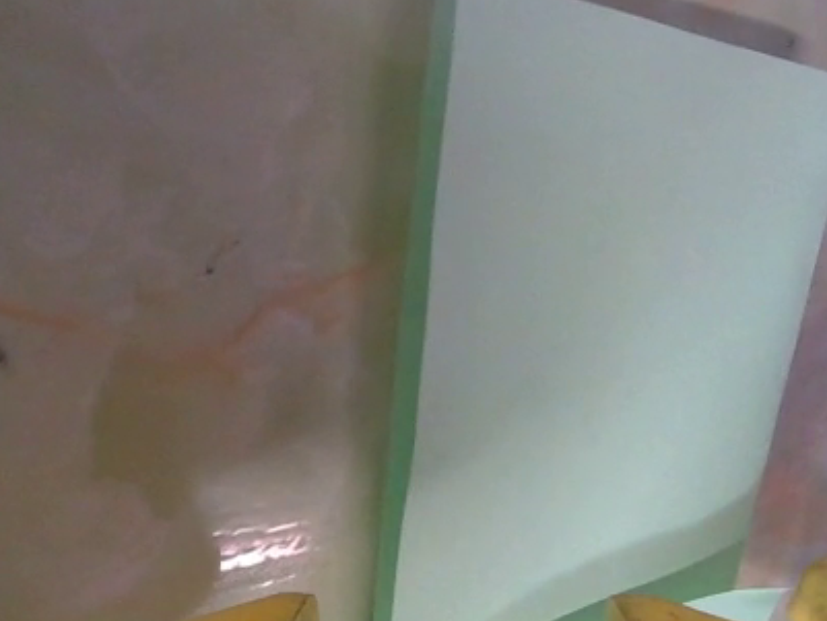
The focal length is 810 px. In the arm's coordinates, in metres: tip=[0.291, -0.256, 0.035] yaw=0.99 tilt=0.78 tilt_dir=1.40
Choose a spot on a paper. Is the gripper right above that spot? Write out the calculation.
Paper: pixel (627, 174)
Going straight down, the gripper lands at: (353, 518)
Offset right in the picture ≈ 0.051 m
Offset up in the picture ≈ 0.046 m
Picture right, in the arm's axes = (cos(yaw), sin(yaw)) = (cos(0.99), sin(0.99)) = (0.549, 0.836)
Picture up, in the arm's axes = (-sin(yaw), cos(yaw)) = (-0.836, 0.549)
Move = offset right · picture right + offset up · picture up = 0.051 · (0.549, 0.836) + 0.046 · (-0.836, 0.549) = (-0.010, 0.068) m
Target = tip + move = (0.291, -0.256) + (-0.010, 0.068) = (0.281, -0.188) m
Length of the move = √((-0.010)² + 0.068²) = 0.069 m
Lined up (within 0.02 m)? 0.069 ≥ 0.02, so no
